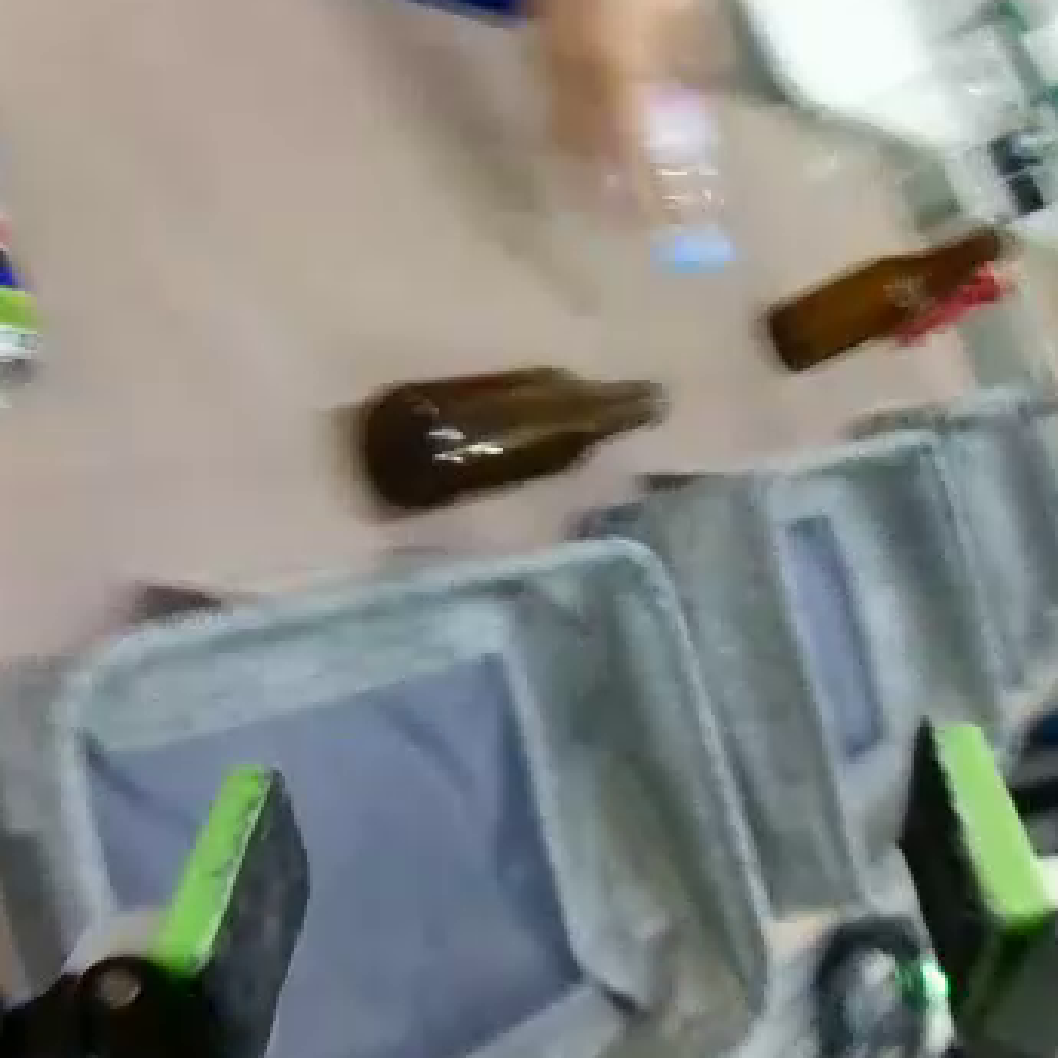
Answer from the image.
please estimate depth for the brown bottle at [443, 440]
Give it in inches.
I'd estimate 17.7 inches.
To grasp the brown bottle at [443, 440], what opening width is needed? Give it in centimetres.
roughly 4.9 centimetres
